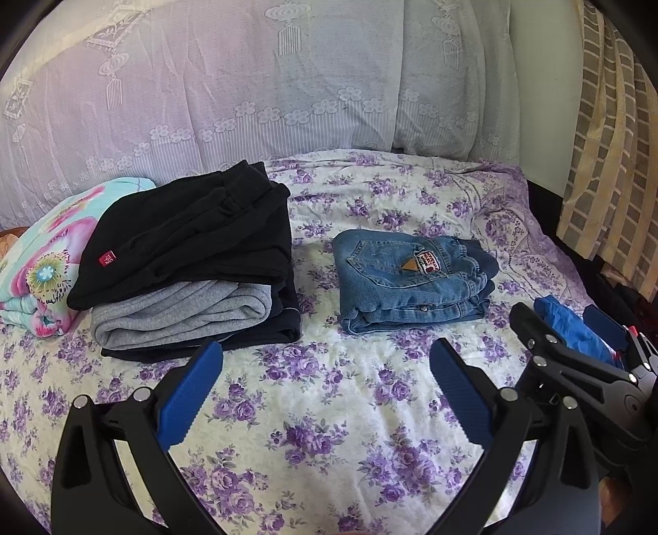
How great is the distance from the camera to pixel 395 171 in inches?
20.16

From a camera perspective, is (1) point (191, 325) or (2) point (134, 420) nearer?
(2) point (134, 420)

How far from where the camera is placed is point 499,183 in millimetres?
510

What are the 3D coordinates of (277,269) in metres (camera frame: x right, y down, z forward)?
(-0.045, -0.002, 0.240)

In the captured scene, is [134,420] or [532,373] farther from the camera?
[532,373]

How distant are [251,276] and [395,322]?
7.23 inches

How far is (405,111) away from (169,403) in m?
0.627

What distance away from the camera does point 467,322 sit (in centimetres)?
32.3

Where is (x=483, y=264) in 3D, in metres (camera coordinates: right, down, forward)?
(0.231, -0.011, 0.320)

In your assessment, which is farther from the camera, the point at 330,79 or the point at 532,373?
the point at 330,79

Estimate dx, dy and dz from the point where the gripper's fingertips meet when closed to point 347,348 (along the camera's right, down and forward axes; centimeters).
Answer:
(2.7, 5.3, 15.5)

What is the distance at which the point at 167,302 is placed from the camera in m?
0.232

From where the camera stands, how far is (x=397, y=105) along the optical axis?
18.34 inches

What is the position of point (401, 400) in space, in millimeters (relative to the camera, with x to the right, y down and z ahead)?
(79, 132, 231)

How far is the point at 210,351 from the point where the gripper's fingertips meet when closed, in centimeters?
5.9

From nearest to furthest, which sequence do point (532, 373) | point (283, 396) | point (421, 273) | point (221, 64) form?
point (532, 373) → point (283, 396) → point (421, 273) → point (221, 64)

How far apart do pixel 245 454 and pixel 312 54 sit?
65.9 cm

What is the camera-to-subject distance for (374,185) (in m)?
0.482

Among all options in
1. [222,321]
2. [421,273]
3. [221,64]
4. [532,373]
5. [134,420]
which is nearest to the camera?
[134,420]

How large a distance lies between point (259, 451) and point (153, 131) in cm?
65.4

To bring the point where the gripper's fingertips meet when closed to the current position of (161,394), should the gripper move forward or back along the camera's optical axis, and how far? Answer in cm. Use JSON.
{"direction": "back", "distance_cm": 6.6}

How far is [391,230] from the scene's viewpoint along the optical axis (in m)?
0.495

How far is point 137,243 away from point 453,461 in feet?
1.241

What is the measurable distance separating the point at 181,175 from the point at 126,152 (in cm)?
17.9

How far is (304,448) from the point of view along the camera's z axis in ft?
0.608

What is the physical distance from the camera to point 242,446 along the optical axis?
0.181 meters

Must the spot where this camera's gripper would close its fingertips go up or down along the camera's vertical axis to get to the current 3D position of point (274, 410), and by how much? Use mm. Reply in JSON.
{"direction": "down", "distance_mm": 98}
